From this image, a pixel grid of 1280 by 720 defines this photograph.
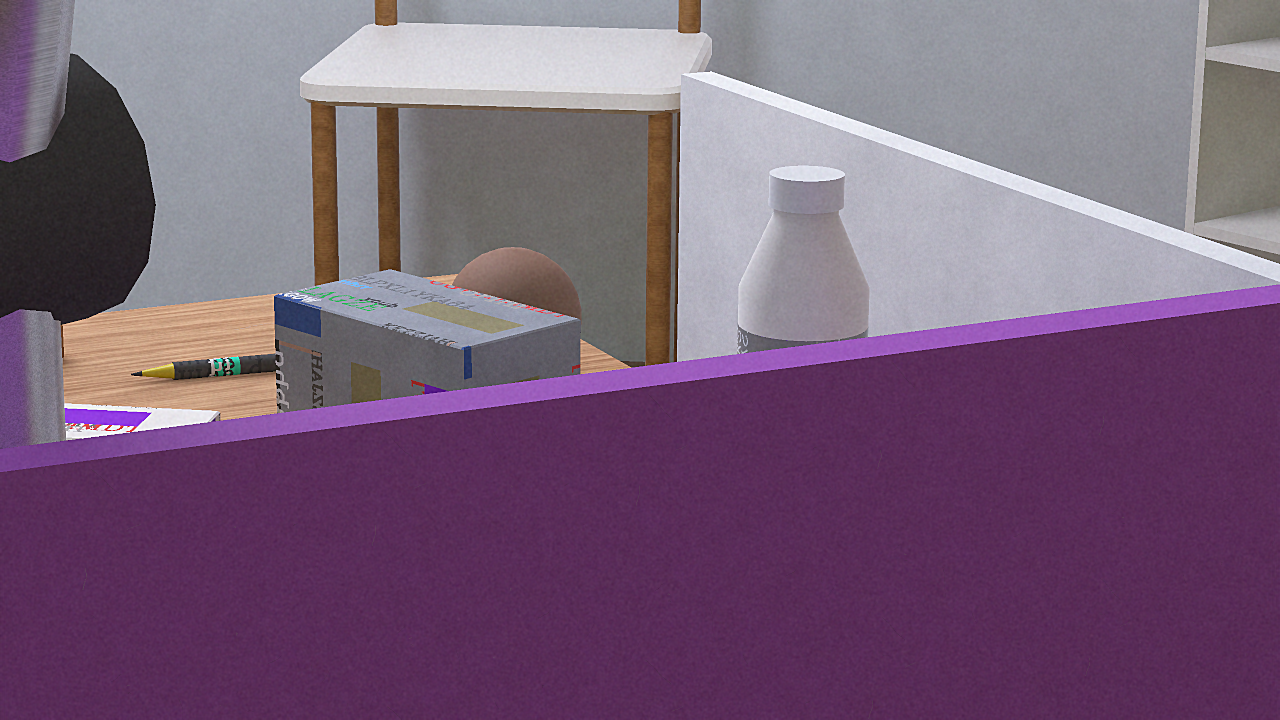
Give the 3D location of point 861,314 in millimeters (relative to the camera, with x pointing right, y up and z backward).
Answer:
(88, 18, -1105)

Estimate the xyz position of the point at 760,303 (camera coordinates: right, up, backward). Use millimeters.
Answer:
(48, 22, -1098)

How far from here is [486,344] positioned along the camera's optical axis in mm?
1156

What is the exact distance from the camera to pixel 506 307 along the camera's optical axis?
1.211 m

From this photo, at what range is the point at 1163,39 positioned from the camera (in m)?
3.502

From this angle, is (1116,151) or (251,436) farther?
(1116,151)

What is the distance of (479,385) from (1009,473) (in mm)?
325

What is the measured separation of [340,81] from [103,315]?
64.85 inches

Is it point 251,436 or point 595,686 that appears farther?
point 595,686

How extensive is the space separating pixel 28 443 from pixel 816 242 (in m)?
0.345

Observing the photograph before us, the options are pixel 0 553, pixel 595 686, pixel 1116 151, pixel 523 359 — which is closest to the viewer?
pixel 0 553

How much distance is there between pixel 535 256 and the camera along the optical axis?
133.8 cm

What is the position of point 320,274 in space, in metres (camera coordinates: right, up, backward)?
(-0.363, 0.097, -3.161)

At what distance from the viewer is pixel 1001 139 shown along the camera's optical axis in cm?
355.7

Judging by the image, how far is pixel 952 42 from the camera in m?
3.530

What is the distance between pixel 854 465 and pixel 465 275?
501mm

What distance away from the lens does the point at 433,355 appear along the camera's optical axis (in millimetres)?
1161

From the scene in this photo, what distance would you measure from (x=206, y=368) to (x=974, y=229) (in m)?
0.380

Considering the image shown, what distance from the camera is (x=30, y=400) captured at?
0.883 meters

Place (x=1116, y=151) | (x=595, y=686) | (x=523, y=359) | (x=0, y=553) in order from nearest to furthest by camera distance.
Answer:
1. (x=0, y=553)
2. (x=595, y=686)
3. (x=523, y=359)
4. (x=1116, y=151)

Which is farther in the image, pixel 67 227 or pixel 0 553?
pixel 67 227

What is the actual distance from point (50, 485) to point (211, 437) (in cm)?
4.8

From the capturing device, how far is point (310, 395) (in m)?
1.224
